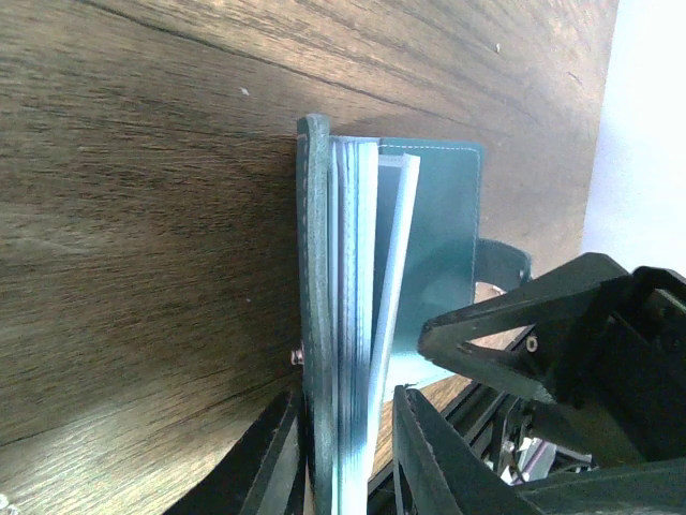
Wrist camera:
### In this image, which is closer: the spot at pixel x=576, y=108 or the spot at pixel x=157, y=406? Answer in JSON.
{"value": "spot at pixel x=157, y=406"}

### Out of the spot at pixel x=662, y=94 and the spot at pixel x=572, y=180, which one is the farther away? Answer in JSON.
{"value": "spot at pixel x=662, y=94"}

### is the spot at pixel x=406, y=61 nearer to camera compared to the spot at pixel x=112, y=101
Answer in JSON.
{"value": false}

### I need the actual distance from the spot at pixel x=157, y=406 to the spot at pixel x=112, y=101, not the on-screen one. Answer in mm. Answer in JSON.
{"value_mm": 73}

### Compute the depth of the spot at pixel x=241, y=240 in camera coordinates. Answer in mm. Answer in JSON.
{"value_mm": 120}

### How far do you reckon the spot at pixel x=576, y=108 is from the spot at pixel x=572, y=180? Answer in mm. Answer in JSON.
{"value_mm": 87}

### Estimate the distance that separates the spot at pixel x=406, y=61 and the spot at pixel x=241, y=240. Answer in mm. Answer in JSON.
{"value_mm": 109}

